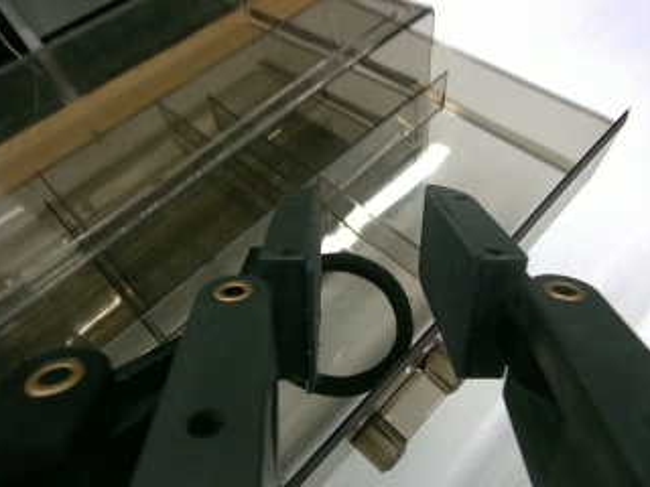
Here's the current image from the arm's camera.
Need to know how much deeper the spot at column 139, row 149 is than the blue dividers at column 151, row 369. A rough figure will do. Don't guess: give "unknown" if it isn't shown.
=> unknown
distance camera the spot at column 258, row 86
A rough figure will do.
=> About 0.27 meters
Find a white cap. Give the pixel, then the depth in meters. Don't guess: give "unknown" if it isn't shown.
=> unknown
